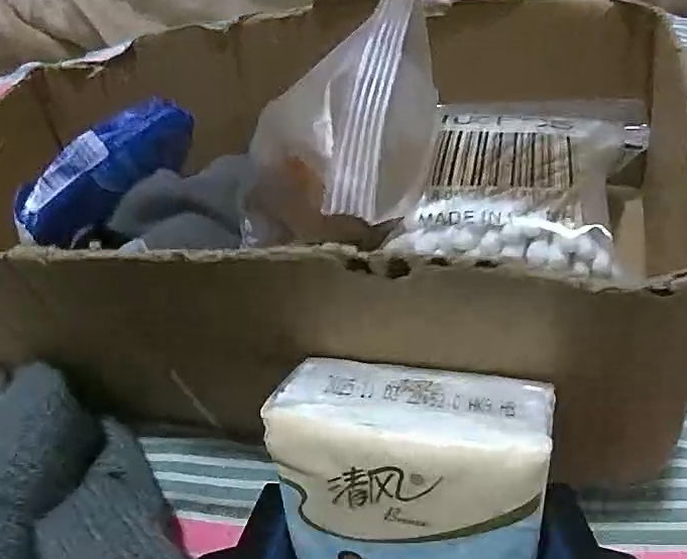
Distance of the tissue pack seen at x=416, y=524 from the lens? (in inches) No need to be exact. about 4 in
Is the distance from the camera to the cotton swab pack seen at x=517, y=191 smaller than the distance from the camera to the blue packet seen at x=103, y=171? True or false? true
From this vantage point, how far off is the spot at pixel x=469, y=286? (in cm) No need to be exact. about 9 cm
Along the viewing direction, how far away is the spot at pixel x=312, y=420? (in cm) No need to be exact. about 9 cm
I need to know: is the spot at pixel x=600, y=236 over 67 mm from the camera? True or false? true
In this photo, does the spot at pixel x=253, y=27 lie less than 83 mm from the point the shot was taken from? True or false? false
